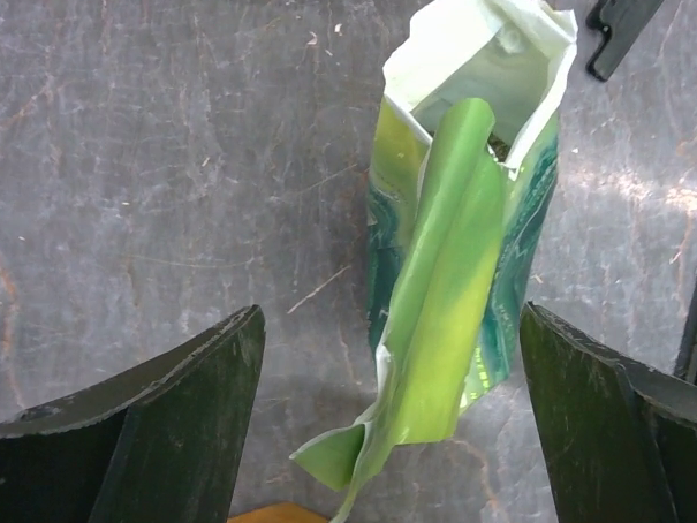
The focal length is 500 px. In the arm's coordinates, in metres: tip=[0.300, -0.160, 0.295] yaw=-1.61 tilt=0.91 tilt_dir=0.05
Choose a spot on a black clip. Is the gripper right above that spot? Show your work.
Black clip: pixel (621, 25)
Spot straight below the gripper: (392, 318)
Offset right in the picture ≈ 0.161 m
Offset up in the picture ≈ 0.221 m
Picture right, in the arm's axes = (cos(yaw), sin(yaw)) = (cos(-1.61), sin(-1.61)) = (-0.039, -0.999)
Picture up, in the arm's axes = (-sin(yaw), cos(yaw)) = (0.999, -0.039)
Move = offset right × picture right + offset up × picture up = 0.161 × (-0.039, -0.999) + 0.221 × (0.999, -0.039) = (0.214, -0.169) m
New position = tip + move = (0.300, -0.160) + (0.214, -0.169) = (0.514, -0.329) m
Length of the move = √(0.214² + (-0.169)²) = 0.273 m
Lined up (within 0.02 m)? 0.273 ≥ 0.02, so no
